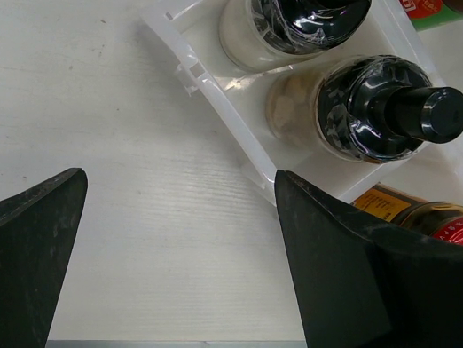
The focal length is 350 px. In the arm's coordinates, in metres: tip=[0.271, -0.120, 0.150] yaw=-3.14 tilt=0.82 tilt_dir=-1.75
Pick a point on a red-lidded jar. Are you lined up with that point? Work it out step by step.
Red-lidded jar: pixel (451, 223)
Going straight down, the gripper lands at: (154, 146)
Error right in the picture ≈ 0.143 m
Error up in the picture ≈ -0.029 m
Picture right, in the arm's axes = (cos(yaw), sin(yaw)) = (cos(-3.14), sin(-3.14)) = (-1.000, -0.002)
Picture up, in the arm's axes = (-sin(yaw), cos(yaw)) = (0.002, -1.000)
Move = error right × picture right + error up × picture up = 0.143 × (-1.000, -0.002) + (-0.029) × (0.002, -1.000) = (-0.143, 0.029) m
New position = tip + move = (0.271, -0.120) + (-0.143, 0.029) = (0.128, -0.091) m
Distance to move = √((-0.143)² + 0.029²) = 0.146 m
Lined up (within 0.02 m)? 0.146 ≥ 0.02, so no
